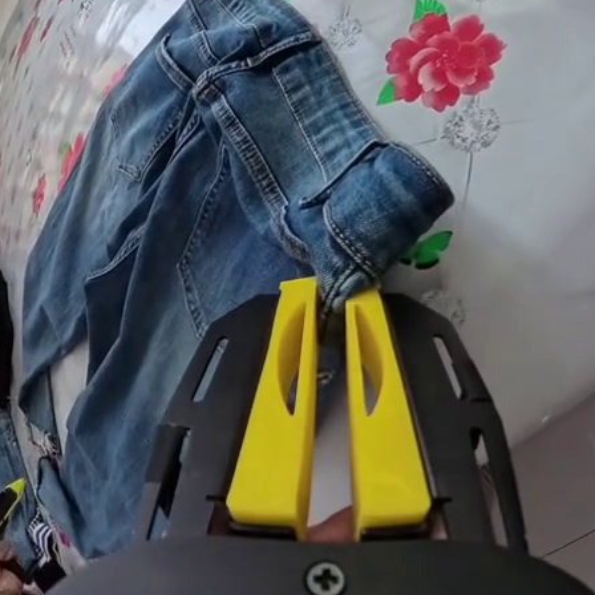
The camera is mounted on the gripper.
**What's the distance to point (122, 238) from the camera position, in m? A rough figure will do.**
The z-distance from the camera to point (122, 238) is 0.38 metres.

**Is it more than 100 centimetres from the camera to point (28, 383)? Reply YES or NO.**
NO

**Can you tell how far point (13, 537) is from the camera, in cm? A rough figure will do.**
Point (13, 537) is at a depth of 73 centimetres.

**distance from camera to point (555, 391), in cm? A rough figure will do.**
In camera coordinates, point (555, 391) has a depth of 18 centimetres.

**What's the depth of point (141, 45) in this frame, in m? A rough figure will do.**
From the viewpoint of this photo, point (141, 45) is 0.44 metres away.

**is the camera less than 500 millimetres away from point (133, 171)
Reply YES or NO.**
YES

